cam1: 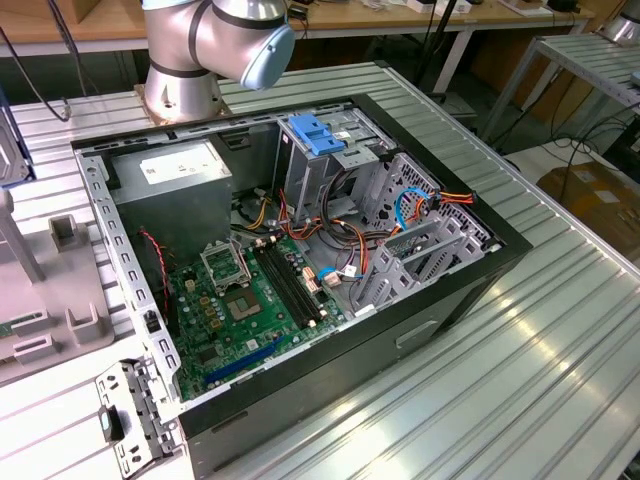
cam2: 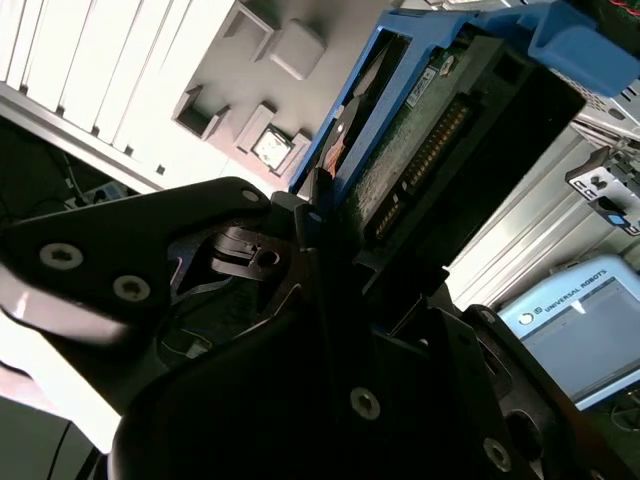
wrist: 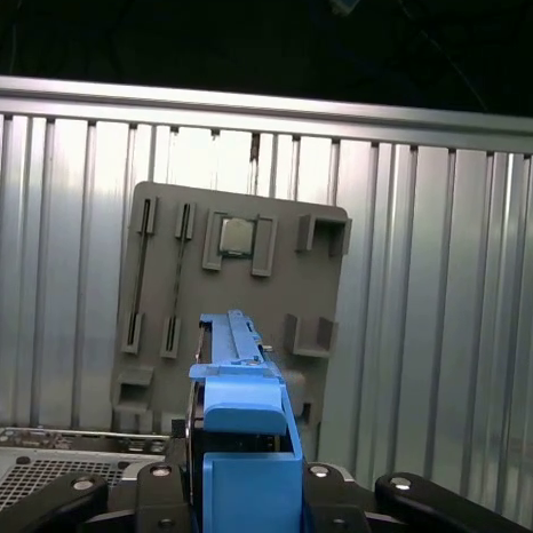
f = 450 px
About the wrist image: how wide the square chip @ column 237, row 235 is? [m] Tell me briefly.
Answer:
It's about 0.030 meters across.
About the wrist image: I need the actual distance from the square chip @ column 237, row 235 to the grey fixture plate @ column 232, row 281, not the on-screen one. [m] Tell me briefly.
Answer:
They're about 0.045 meters apart.
